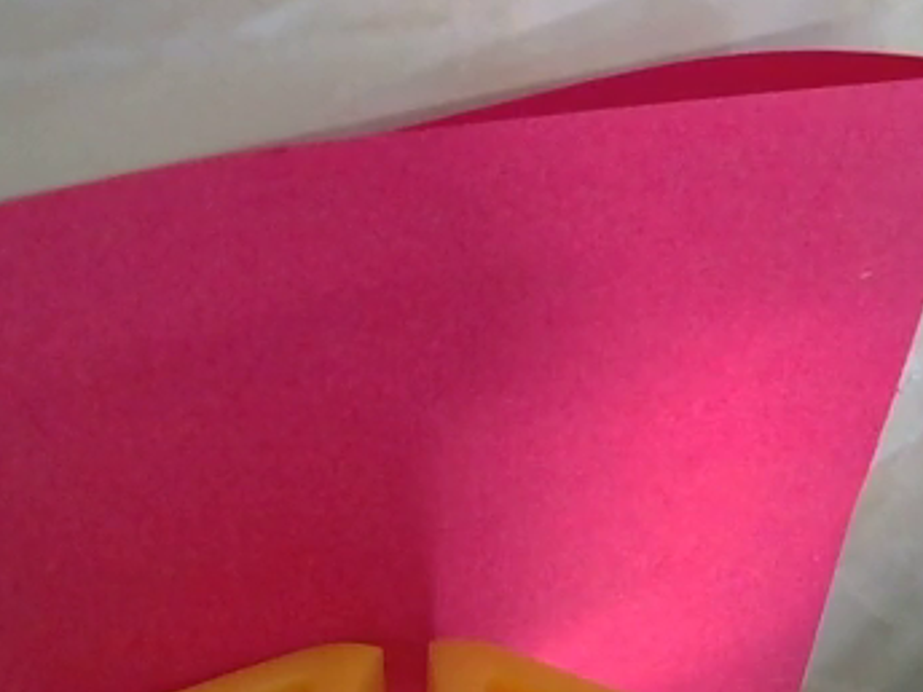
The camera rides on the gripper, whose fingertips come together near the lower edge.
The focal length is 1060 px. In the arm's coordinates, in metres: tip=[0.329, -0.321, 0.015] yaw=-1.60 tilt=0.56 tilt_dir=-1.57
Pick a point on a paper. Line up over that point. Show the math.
Paper: pixel (532, 384)
Where the gripper would land: (397, 686)
Error right in the picture ≈ 0.011 m
Error up in the picture ≈ 0.028 m
Picture right, in the arm's axes = (cos(yaw), sin(yaw)) = (cos(-1.60), sin(-1.60)) = (-0.029, -1.000)
Picture up, in the arm's axes = (-sin(yaw), cos(yaw)) = (1.000, -0.029)
Move = error right * picture right + error up * picture up = 0.011 * (-0.029, -1.000) + 0.028 * (1.000, -0.029) = (0.028, -0.012) m
Goal = tip + move = (0.329, -0.321) + (0.028, -0.012) = (0.357, -0.333) m
Distance to move = sqrt(0.028^2 + (-0.012)^2) = 0.030 m
Lined up before the move (within 0.02 m)? 0.030 >= 0.02, so no
